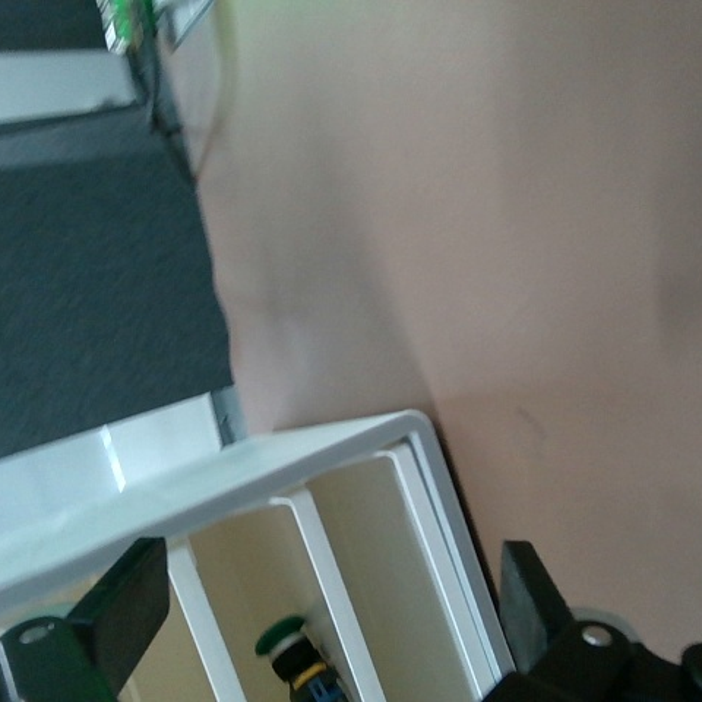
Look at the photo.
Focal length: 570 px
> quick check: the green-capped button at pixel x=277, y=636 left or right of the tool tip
left
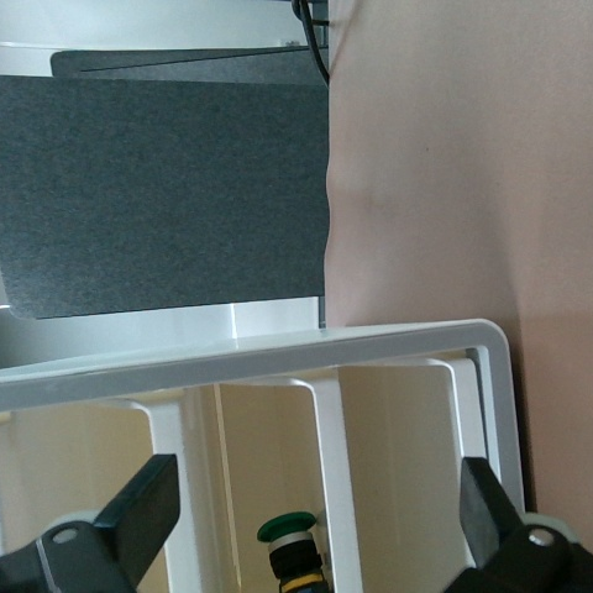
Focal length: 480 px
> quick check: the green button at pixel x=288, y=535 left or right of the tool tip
left
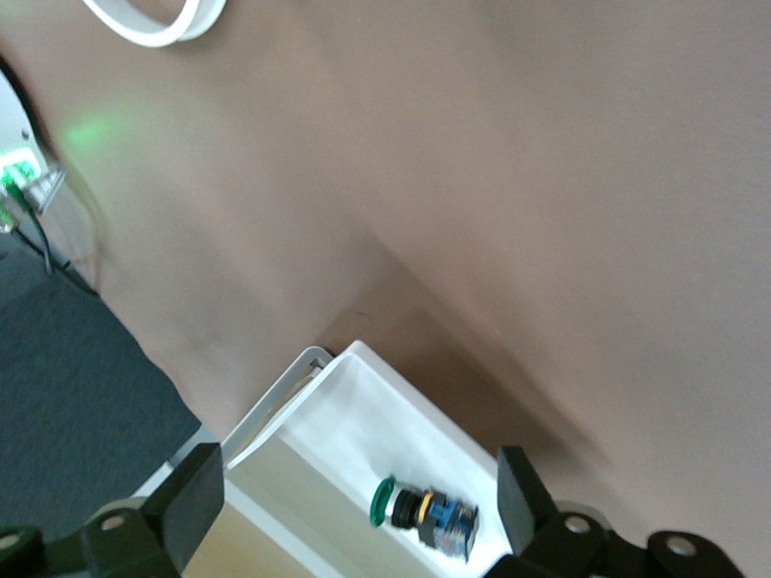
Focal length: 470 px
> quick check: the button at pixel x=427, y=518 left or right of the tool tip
right
